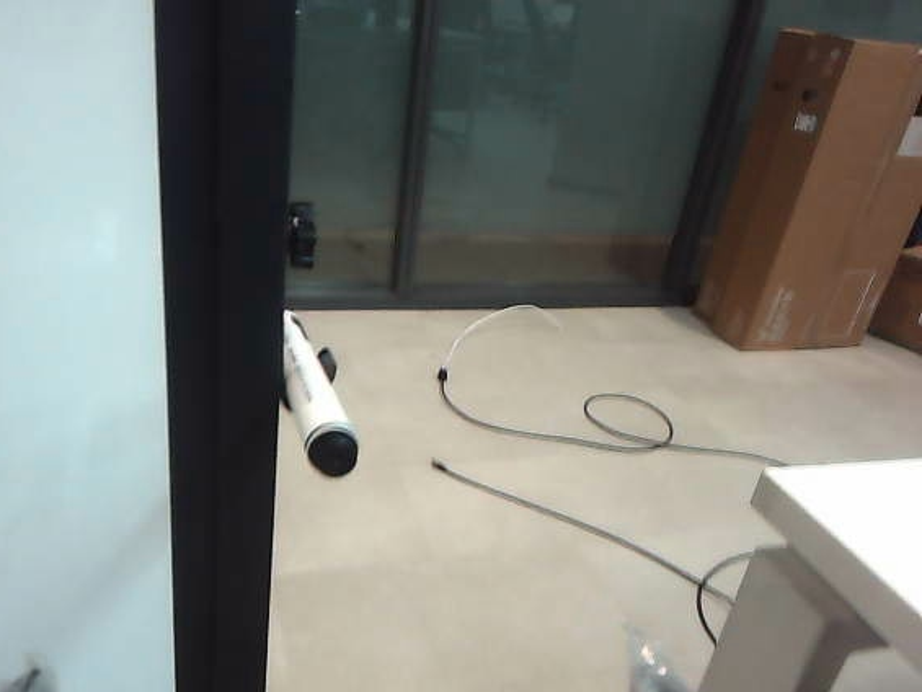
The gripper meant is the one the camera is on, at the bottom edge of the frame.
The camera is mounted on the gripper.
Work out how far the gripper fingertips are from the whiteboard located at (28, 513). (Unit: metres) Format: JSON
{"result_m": 0.207}

